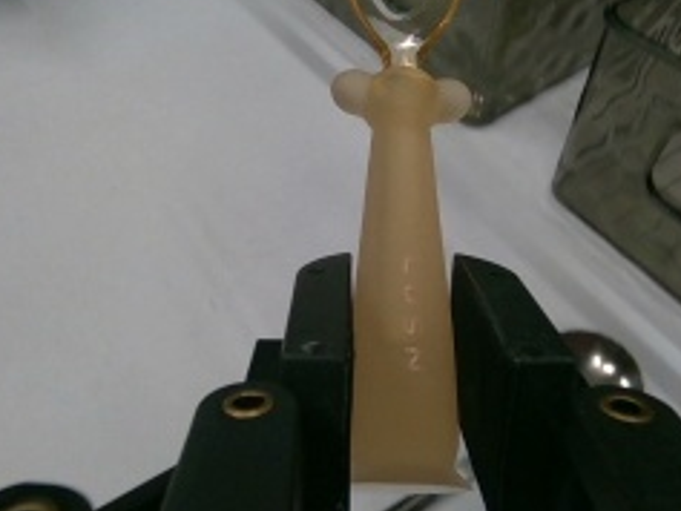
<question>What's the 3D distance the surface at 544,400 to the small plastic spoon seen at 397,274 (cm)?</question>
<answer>3.2cm</answer>
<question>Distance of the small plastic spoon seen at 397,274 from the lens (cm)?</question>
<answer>9.6cm</answer>
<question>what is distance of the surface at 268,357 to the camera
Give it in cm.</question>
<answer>8.2cm</answer>
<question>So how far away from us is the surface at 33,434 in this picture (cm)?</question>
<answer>19.1cm</answer>
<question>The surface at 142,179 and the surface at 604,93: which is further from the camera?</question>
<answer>The surface at 142,179</answer>
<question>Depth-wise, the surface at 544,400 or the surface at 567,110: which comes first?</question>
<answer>The surface at 544,400</answer>
